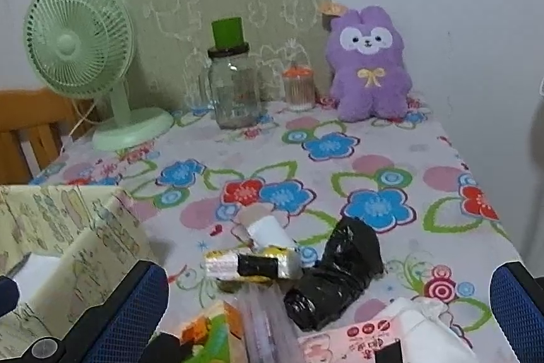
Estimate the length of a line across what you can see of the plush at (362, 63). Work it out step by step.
True size ≈ 12.2 cm
Edge pixels: (332, 67), (402, 60)
Size in the image = √((402 − 332)² + (67 − 60)²) = 70 px
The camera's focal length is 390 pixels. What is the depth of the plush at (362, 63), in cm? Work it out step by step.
Depth = focal length × true size / size in the image = 390 × 12.2 / 70 = 68.0 cm
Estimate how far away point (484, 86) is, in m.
0.776
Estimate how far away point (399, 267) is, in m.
0.333
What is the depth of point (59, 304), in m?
0.199
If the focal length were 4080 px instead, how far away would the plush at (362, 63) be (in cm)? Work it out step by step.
Depth = focal length × true size / size in the image = 4080 × 12.2 / 70 = 711.1 cm
